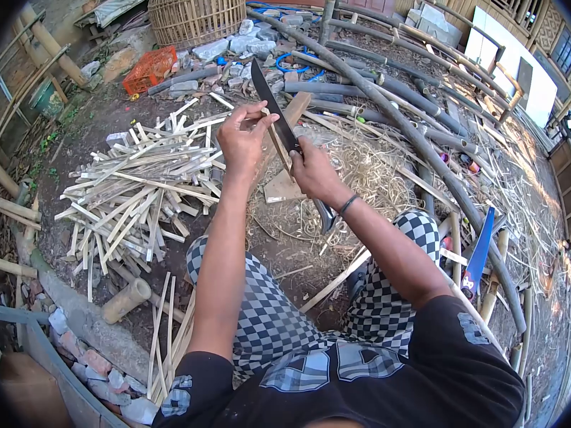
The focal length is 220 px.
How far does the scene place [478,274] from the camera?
0.684 metres

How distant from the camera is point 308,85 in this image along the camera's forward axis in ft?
3.493

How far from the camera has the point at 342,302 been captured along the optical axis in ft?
2.305

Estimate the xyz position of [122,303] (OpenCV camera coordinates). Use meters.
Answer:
(-0.560, 0.308, 0.550)

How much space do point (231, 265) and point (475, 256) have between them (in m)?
0.996

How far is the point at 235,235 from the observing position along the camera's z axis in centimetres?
34.6

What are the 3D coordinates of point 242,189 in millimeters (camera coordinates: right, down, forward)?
(-70, -39, 352)

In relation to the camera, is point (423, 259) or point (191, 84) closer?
point (423, 259)

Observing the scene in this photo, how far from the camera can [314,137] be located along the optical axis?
3.103ft

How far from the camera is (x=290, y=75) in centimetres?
111.0

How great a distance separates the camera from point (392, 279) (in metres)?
0.333

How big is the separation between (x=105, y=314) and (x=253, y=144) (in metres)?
0.814

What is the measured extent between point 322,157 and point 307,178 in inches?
1.87

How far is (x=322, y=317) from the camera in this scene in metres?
0.698

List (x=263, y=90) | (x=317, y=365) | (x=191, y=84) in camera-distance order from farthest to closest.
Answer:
(x=191, y=84), (x=263, y=90), (x=317, y=365)

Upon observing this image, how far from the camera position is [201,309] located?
1.015 feet

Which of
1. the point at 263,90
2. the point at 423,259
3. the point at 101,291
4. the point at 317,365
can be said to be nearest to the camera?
the point at 317,365

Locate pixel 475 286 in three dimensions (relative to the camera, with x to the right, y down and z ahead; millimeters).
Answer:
(885, 348, 693)

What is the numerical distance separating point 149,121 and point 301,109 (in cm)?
84.0

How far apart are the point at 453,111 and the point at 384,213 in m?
1.158

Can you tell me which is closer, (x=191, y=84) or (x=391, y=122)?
(x=391, y=122)

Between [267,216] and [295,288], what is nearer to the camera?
[295,288]

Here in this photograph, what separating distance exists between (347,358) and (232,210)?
0.959 feet
